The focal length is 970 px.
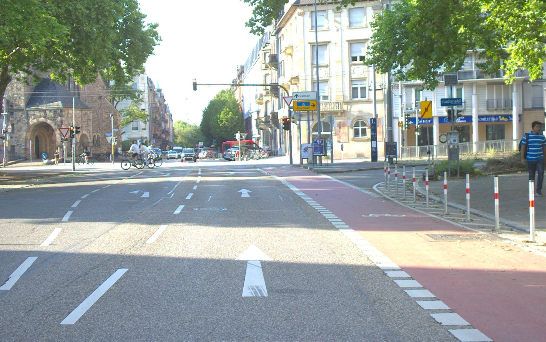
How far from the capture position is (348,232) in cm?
1631

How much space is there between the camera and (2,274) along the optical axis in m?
11.1

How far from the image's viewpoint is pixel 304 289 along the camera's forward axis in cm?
1005

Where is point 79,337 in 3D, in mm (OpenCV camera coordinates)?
(-1489, 1306, 7551)

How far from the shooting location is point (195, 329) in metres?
7.89

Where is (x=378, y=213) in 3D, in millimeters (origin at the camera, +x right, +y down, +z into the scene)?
(2268, 963, 20638)

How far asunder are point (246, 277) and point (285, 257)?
6.55ft

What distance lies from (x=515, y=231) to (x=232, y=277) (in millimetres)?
7247

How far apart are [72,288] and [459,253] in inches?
225

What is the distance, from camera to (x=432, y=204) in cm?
2355

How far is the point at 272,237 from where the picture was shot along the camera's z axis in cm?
1543

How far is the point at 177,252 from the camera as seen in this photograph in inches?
524

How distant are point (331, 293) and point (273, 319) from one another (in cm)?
156

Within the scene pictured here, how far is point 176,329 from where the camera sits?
26.0 feet

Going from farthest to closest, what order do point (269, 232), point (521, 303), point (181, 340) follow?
point (269, 232), point (521, 303), point (181, 340)

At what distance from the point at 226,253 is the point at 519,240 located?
462 cm

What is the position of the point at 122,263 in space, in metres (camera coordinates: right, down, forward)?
(-1.84, 1.18, 12.05)

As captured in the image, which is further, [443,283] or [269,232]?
[269,232]

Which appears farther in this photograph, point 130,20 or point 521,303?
point 130,20

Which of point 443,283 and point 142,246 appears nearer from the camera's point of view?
point 443,283

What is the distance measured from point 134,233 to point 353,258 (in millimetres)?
4634

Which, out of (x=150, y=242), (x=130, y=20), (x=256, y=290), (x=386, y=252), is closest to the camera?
(x=256, y=290)

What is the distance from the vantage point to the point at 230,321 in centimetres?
822
